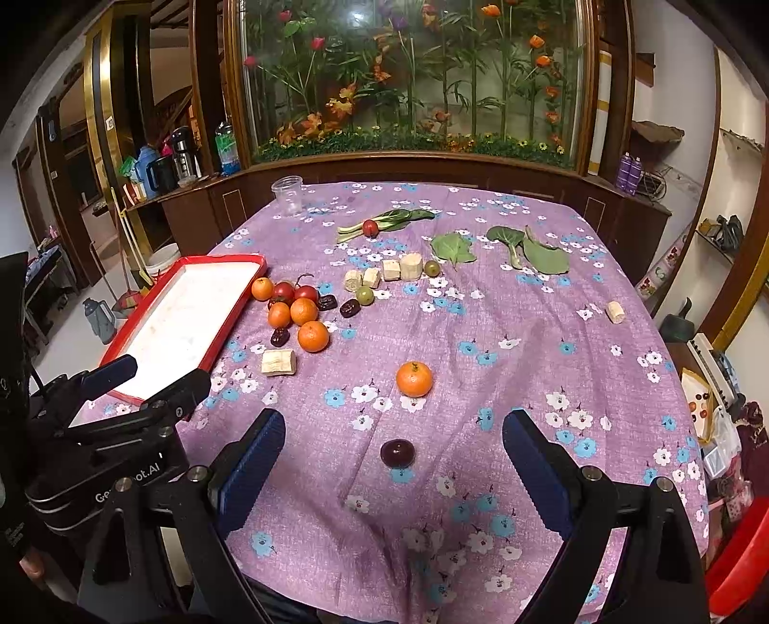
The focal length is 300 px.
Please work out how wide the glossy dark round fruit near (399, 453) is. 2.9cm.
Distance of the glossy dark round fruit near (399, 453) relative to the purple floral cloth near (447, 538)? 8.2cm.
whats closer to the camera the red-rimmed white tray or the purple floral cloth The purple floral cloth.
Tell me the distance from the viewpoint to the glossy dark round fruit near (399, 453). 22.7cm.
